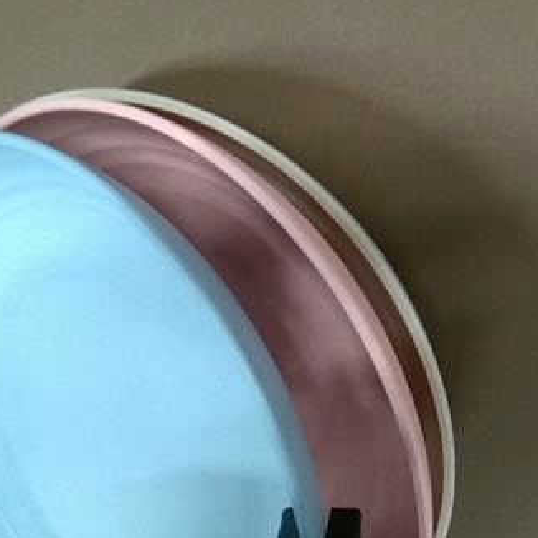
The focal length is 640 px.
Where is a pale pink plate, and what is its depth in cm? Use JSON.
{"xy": [317, 324], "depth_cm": 18.7}
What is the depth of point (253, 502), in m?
0.198
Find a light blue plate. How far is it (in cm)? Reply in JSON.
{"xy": [86, 424], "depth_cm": 22.6}
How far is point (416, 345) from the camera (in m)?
0.178
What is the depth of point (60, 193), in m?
0.186
